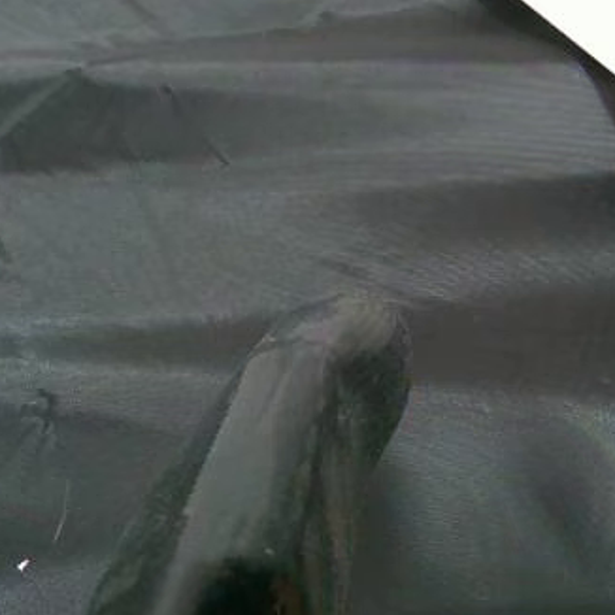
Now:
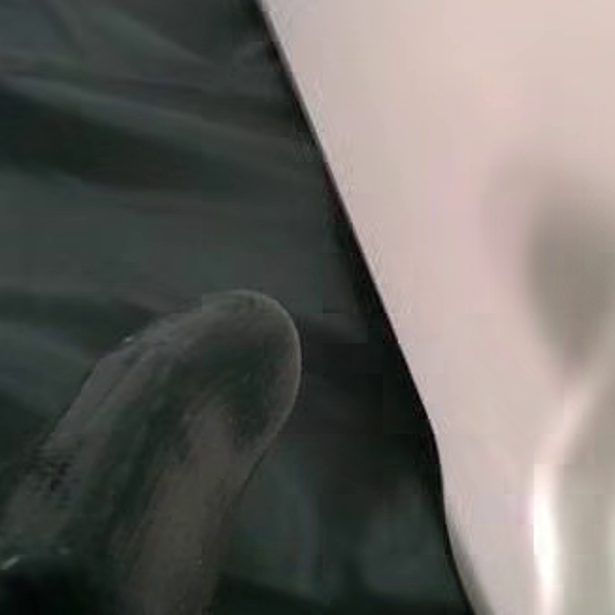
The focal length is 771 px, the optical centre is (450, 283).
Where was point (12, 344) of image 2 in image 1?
[199, 387]
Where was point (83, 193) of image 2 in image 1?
[217, 183]
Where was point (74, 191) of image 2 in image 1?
[205, 183]
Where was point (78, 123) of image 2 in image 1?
[182, 101]
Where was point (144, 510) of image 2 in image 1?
on the gripper
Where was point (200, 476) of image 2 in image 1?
on the gripper
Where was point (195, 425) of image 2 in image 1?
on the gripper
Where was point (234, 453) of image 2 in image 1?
on the gripper
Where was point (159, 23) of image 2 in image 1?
out of view
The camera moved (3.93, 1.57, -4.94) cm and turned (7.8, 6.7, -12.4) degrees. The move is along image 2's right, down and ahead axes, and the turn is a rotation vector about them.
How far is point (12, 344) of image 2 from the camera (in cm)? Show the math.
Match in image 1: (199, 387)
Lens distortion: small
Corrected for the turn = (199, 387) rotated by (-7.8, -6.7, 12.4) degrees = (58, 432)
Disparity in y = 432 − 344 = 88 px
Pixels from centre = 432 − 283 = 149 px
Depth = (focal length × move down − pixels from centre × move ahead) ÷ disparity = (771 × 1.57 − 149 × (-4.94)) ÷ 88 = (1210.47 − (-736.06)) ÷ 88 = 1946.53 ÷ 88 = 22.1 cm
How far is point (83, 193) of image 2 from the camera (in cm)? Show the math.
Match in image 1: (217, 183)
Lens distortion: small
Corrected for the turn = (217, 183) rotated by (-7.8, -6.7, 12.4) degrees = (136, 227)
Disparity in x = 136 − 83 = 53 px
Pixels from centre = 136 − 450 = -314 px
Depth = (focal length × move right − pixels from centre × move ahead) ÷ disparity = (771 × 3.93 − (-314) × (-4.94)) ÷ 53 = (3030.03 − 1551.16) ÷ 53 = 1478.87 ÷ 53 = 27.9 cm
